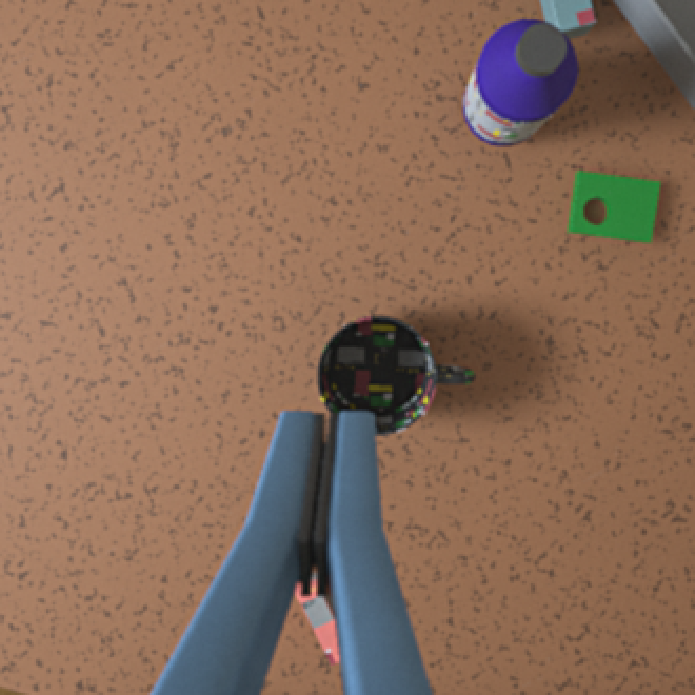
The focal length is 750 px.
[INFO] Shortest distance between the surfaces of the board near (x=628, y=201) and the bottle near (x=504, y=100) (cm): 5 cm
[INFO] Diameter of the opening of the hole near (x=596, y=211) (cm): 2 cm
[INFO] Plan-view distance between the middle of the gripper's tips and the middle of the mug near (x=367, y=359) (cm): 5 cm
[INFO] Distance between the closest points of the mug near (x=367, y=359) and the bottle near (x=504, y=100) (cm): 16 cm
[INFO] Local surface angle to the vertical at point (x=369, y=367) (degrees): 90 deg
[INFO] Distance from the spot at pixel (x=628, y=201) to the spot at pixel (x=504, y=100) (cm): 17 cm
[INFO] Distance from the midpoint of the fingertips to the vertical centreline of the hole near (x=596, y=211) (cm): 20 cm
